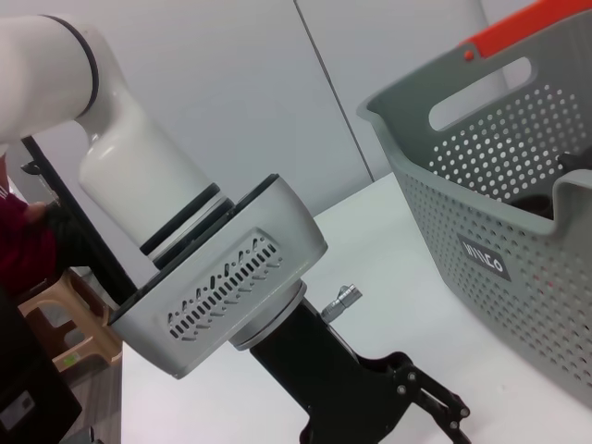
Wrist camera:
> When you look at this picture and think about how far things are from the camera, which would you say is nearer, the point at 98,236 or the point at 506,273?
The point at 506,273.
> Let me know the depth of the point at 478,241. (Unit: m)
0.361 m.
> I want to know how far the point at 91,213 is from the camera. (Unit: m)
0.787 m.
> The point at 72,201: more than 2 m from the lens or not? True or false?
False.
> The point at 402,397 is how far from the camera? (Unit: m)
0.335 m.
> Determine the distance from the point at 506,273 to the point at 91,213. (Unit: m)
0.609 m.
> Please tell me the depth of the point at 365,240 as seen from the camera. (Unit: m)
0.684 m.
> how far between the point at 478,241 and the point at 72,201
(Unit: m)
0.611 m.
